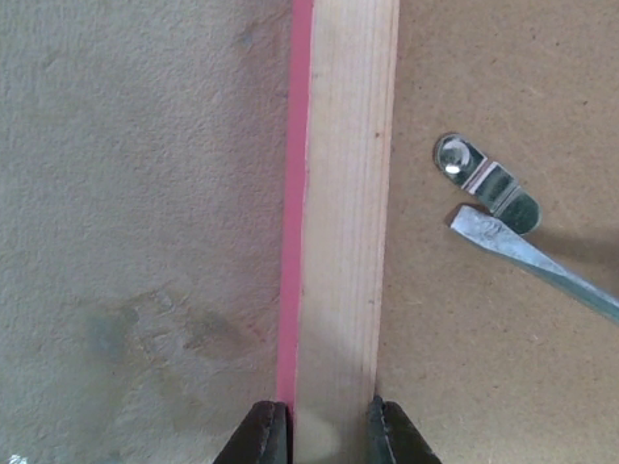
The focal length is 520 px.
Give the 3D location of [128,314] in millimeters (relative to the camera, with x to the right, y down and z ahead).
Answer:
(-34, 16, 97)

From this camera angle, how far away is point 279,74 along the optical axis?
9.8 centimetres

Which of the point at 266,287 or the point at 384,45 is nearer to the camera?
the point at 384,45

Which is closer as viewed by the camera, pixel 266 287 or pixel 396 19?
pixel 396 19

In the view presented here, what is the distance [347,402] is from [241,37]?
0.068 m

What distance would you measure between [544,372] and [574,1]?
0.239ft

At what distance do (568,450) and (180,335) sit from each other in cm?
8.5

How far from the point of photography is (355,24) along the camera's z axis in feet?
0.264

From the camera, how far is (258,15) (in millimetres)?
96

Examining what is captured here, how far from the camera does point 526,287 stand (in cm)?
10.1

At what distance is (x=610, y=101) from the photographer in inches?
3.95

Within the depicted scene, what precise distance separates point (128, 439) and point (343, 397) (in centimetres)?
4.5

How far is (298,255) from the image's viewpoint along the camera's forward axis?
0.084 metres

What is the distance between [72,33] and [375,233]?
0.062 m

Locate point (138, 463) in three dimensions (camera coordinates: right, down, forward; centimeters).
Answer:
(-3.4, 4.6, 10.0)

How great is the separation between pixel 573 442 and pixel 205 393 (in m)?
0.079

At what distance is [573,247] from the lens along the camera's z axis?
0.102 m

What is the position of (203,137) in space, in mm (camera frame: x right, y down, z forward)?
(-20, -17, 96)

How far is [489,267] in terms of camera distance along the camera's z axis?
9.9 cm

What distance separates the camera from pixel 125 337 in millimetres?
97
